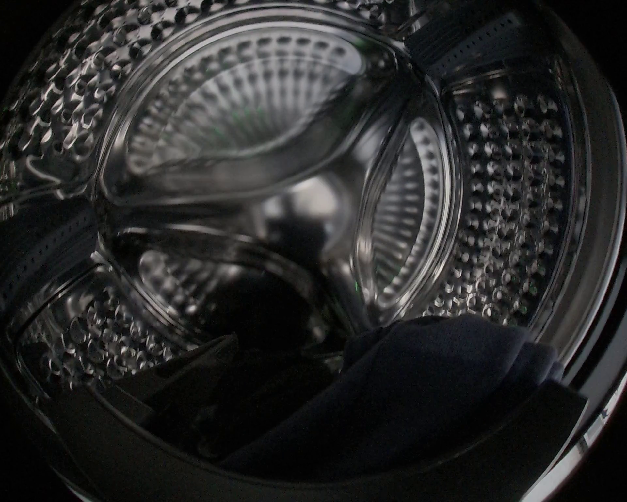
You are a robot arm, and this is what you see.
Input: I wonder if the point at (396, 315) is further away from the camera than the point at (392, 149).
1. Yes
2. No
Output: 1
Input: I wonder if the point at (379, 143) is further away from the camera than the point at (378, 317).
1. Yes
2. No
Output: 2
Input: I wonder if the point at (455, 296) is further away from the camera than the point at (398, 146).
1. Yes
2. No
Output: 1
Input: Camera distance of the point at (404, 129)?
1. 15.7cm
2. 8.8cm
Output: 1
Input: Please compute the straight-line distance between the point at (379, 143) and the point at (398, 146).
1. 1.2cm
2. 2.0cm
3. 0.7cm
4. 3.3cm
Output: 4
